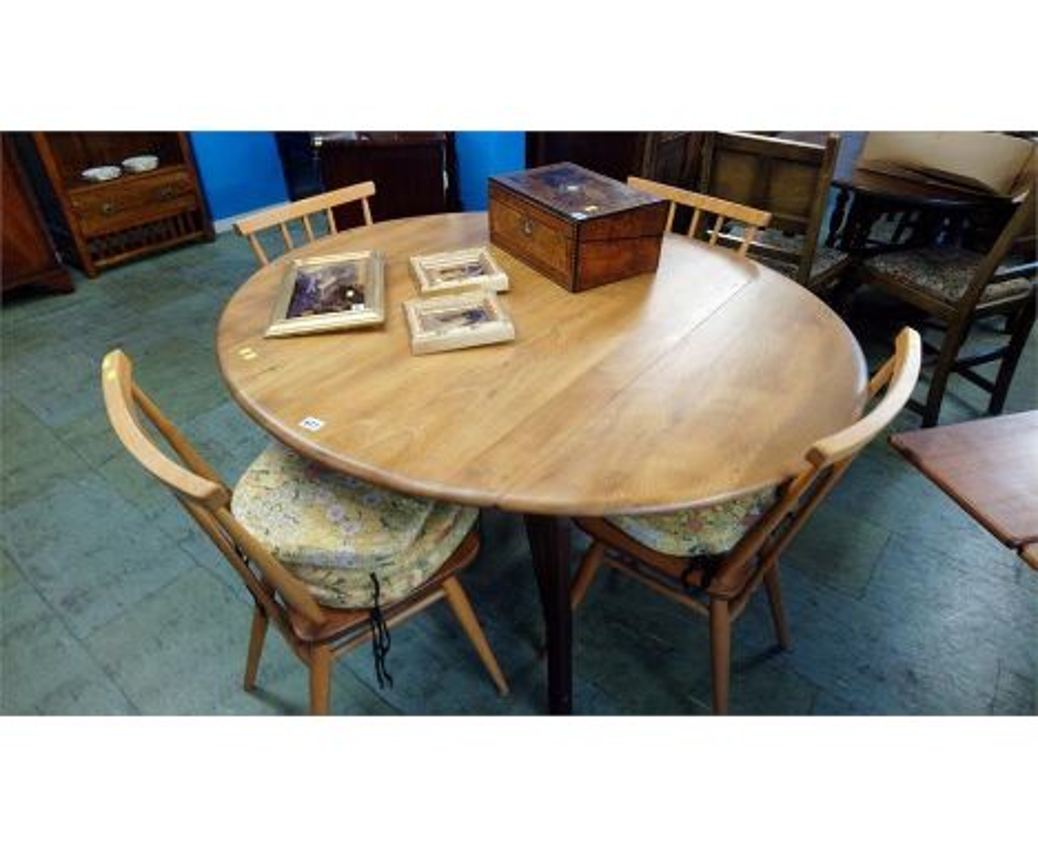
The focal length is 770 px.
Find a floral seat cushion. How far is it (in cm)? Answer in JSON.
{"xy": [344, 528], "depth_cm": 123.4}
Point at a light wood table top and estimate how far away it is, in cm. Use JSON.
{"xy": [560, 386], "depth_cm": 122.2}
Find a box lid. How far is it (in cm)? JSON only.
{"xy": [575, 191], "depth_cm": 150.6}
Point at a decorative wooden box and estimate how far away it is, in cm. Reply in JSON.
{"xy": [577, 225], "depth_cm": 140.6}
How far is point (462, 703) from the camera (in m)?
1.517
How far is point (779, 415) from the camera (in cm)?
115.6
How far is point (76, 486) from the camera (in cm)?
202.4
